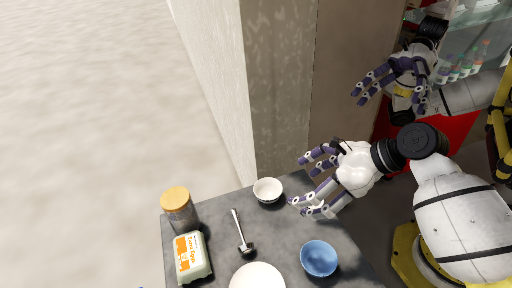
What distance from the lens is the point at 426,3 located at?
3.828m

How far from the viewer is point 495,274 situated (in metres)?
0.425

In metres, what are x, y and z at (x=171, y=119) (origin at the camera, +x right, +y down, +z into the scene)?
(-0.901, -0.261, 2.847)

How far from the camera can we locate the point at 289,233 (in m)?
0.960

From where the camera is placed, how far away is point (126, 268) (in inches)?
65.11

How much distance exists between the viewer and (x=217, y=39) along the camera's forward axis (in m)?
1.362

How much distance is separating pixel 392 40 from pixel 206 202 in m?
1.025

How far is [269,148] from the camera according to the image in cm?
126.2

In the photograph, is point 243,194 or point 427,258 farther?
point 427,258

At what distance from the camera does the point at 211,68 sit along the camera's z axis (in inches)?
75.32

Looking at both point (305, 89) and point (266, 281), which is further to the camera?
point (305, 89)

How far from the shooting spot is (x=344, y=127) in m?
1.350

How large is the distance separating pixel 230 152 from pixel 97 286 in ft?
4.093

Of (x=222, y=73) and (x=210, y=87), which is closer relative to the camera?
(x=222, y=73)

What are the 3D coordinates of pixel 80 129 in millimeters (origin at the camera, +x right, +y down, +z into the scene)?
(-1860, -154, 2830)

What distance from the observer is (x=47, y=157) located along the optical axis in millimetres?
2520

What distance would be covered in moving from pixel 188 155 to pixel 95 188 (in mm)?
781

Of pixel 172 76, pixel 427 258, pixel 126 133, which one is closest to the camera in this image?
pixel 427 258

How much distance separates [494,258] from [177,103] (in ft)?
9.925

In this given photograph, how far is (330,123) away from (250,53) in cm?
56.6

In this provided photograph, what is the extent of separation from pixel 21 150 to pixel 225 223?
2.739 m

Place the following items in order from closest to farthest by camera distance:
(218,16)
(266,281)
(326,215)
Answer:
1. (326,215)
2. (266,281)
3. (218,16)

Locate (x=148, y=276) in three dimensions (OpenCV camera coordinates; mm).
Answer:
(-647, 797, 1607)
